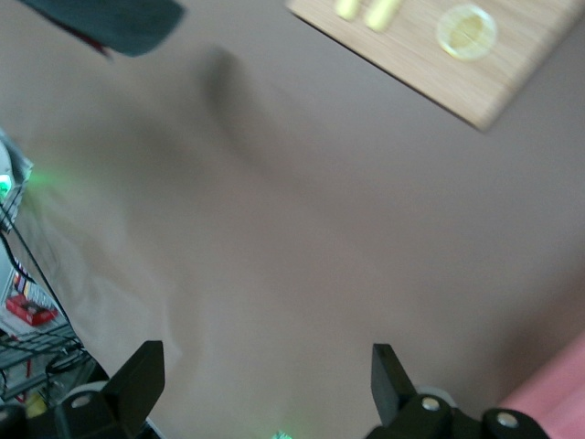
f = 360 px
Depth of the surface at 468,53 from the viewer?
17.4 in
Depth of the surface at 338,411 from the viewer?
23.7 in
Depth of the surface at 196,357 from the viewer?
28.3 in
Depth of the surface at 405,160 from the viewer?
19.8 in
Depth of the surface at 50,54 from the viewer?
30.3 in
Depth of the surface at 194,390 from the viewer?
28.9 in
